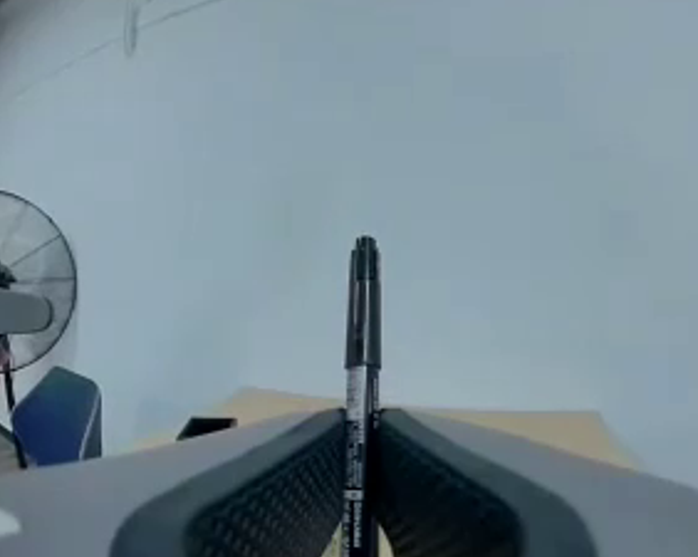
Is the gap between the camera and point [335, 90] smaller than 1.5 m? yep
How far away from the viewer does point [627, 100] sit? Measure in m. 0.778 m.
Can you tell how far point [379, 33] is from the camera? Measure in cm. Depth: 99.0 cm.
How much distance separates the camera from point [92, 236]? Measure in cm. Point [92, 236] sits about 143.5 cm away.
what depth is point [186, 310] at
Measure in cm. Point [186, 310] sits about 126.2 cm away.
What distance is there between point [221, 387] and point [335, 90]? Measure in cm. Somewhere around 103.1 cm.
